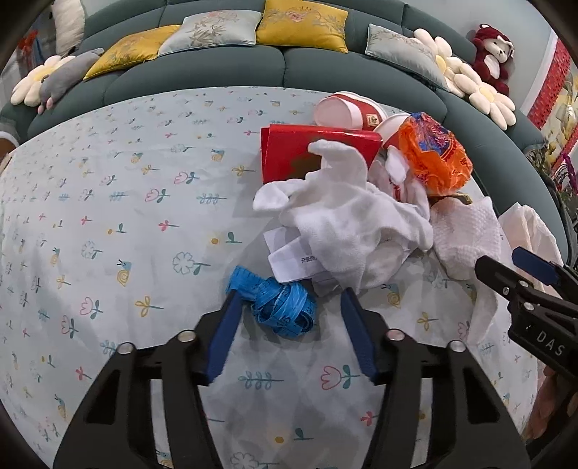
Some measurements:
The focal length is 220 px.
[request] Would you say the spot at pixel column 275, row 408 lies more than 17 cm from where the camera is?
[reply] No
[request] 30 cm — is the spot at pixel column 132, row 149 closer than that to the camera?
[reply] Yes
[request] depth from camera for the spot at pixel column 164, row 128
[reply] Around 22.3 cm
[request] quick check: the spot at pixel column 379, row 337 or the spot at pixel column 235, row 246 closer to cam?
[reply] The spot at pixel column 379, row 337
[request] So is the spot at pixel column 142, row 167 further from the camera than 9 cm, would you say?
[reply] Yes
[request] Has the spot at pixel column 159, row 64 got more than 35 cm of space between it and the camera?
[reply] Yes
